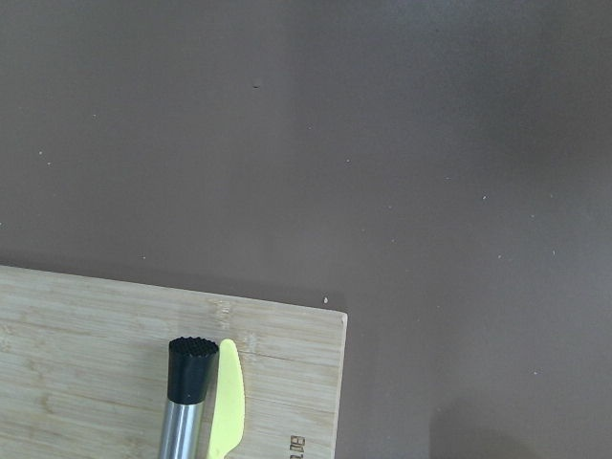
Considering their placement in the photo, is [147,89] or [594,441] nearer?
[594,441]

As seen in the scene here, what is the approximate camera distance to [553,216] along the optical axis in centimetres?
28.3

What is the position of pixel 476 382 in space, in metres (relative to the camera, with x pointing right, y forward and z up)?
(0.112, 0.293, -0.103)

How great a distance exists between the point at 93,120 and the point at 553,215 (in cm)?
33.8

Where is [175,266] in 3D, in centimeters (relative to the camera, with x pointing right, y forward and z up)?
(-9.9, 33.2, -2.9)

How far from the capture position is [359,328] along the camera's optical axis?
12.07 inches

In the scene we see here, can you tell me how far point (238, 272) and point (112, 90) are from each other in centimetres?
17.1

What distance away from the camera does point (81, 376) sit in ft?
1.086

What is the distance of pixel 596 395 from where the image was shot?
28.0 centimetres

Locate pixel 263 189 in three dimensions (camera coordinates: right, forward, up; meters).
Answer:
(-0.032, 0.318, 0.028)

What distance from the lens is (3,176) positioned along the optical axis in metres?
0.360

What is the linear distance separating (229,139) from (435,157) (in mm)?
146

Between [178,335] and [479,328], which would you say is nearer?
[479,328]

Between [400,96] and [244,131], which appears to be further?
[244,131]

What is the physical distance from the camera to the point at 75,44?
13.60 inches

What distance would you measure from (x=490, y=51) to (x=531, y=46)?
0.082 feet

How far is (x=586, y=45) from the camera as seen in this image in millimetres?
277

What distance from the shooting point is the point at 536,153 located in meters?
0.284

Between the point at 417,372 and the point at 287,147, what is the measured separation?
0.589ft

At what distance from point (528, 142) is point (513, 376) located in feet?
0.499

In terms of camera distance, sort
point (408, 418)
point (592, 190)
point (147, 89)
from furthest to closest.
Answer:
point (147, 89) → point (408, 418) → point (592, 190)

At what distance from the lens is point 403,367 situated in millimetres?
302

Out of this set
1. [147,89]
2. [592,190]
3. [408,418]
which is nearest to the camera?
[592,190]
